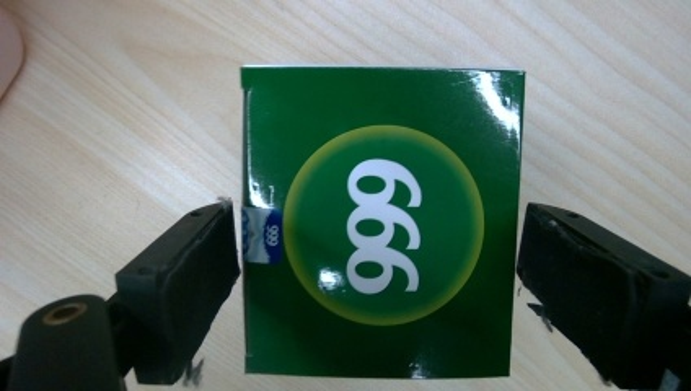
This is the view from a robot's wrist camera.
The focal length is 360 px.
Query: How much more distant than the yellow-ringed disc located at (378,220) is the spot at pixel (118,59)? (Unit: meters) Use a full sentence.
Result: The additional distance from the camera to the spot at pixel (118,59), beyond the yellow-ringed disc located at (378,220), is 0.082 m.
Query: camera to the spot at pixel (230,308) distance pls
(Unit: meters) Use a full sentence.
Result: From the lens, the spot at pixel (230,308) is about 0.175 m away.
Query: Of the spot at pixel (364,35) and the spot at pixel (339,232), which has the smaller depth? Use a full sentence.
Result: Of the spot at pixel (364,35) and the spot at pixel (339,232), nearest the camera position is the spot at pixel (339,232).
Query: What depth would a depth sensor at the camera report for the spot at pixel (268,222)? (Unit: meters) Use a full sentence.
Result: The distance between the lens and the spot at pixel (268,222) is 0.085 m.
Query: Depth of the spot at pixel (388,44) from the viewer? (Unit: meters) Use a full sentence.
Result: The spot at pixel (388,44) is at a depth of 0.164 m.
Query: i need the depth for the spot at pixel (180,166)
(Unit: meters) Use a full sentence.
Result: The spot at pixel (180,166) sits 0.170 m from the camera.
Query: Checking: how far is the spot at pixel (388,44) from the yellow-ringed disc located at (378,220)? (Unit: meters) Use a full sentence.
Result: A string stretched from the spot at pixel (388,44) to the yellow-ringed disc located at (378,220) would measure 0.110 m.
